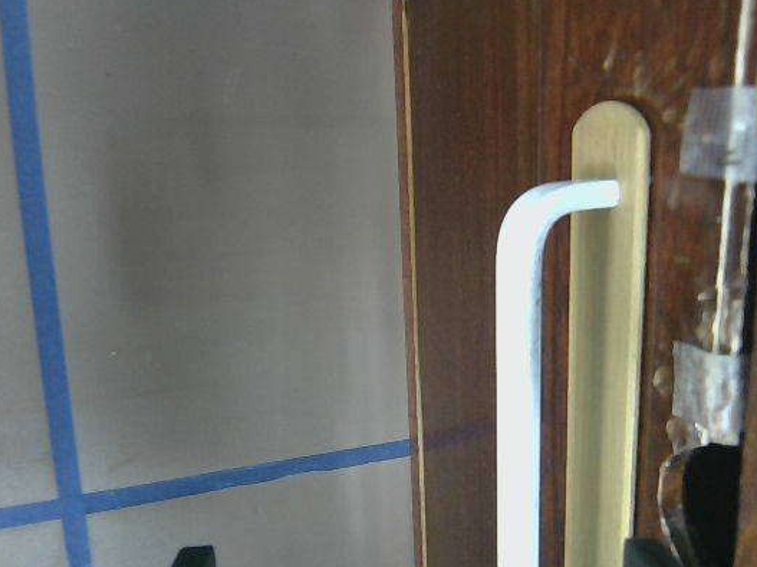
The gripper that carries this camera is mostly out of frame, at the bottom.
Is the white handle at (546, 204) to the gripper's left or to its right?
Right.
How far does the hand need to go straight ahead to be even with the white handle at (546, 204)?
0.026 m.
